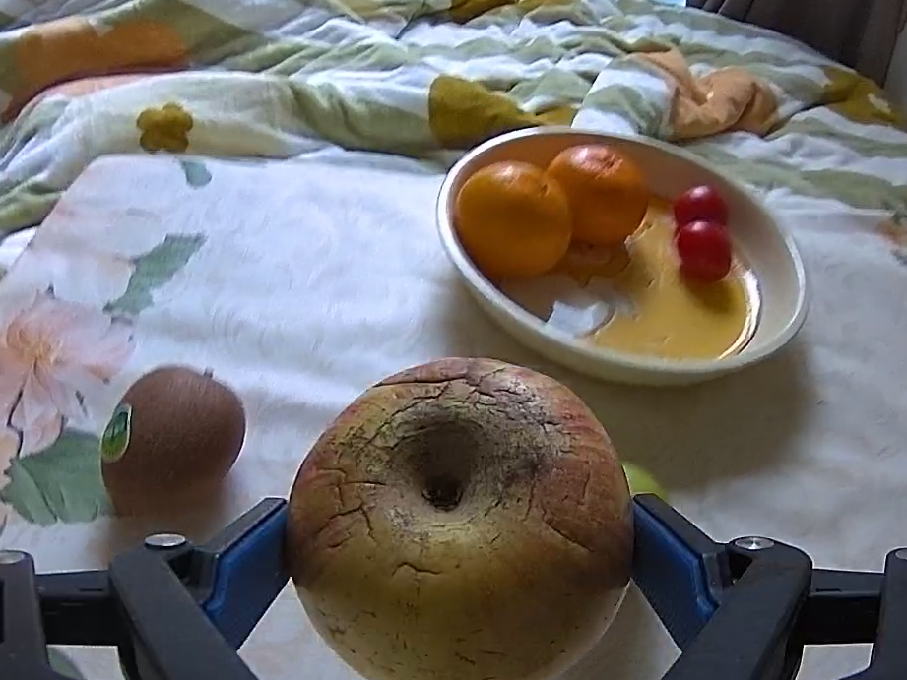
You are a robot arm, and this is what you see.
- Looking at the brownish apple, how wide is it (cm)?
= 6.1
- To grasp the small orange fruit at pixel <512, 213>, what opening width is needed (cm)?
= 5.5
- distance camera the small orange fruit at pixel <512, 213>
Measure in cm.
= 33.5
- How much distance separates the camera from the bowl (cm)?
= 42.5
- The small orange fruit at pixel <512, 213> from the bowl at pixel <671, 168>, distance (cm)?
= 14.4
